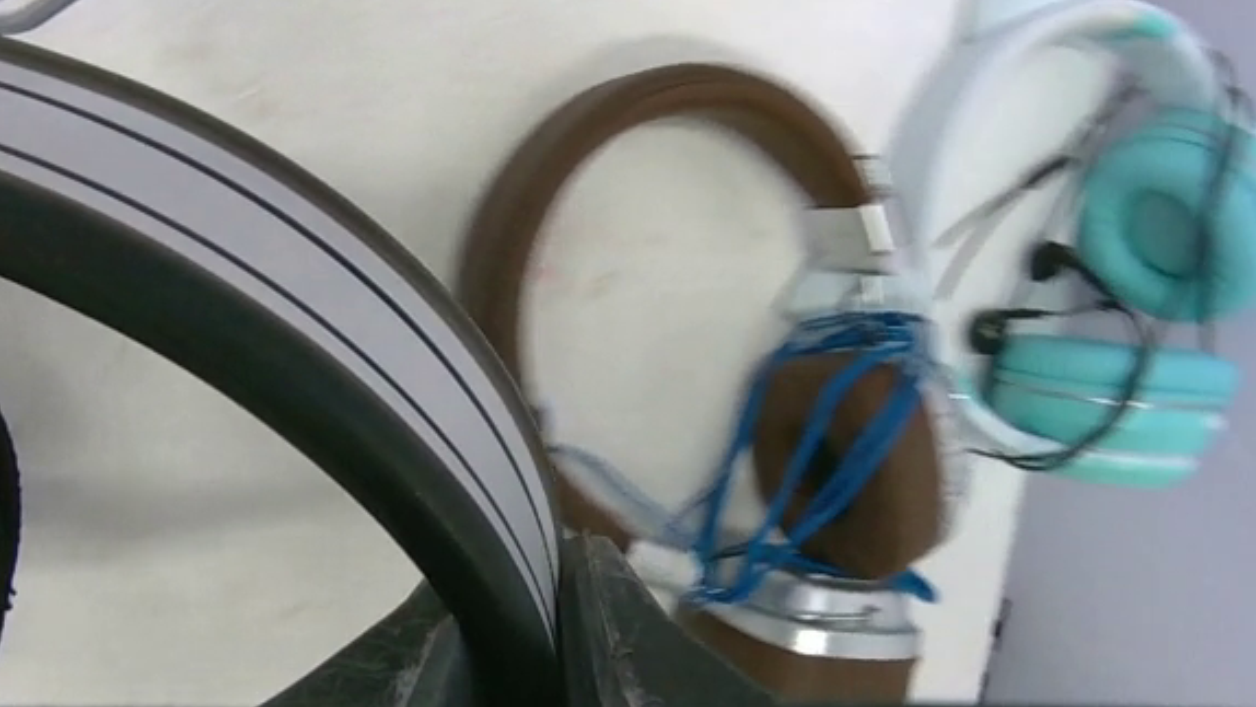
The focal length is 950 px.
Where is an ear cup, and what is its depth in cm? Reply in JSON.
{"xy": [1152, 174], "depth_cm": 37.3}
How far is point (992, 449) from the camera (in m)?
0.357
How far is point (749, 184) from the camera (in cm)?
31.8
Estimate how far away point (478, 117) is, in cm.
26.7
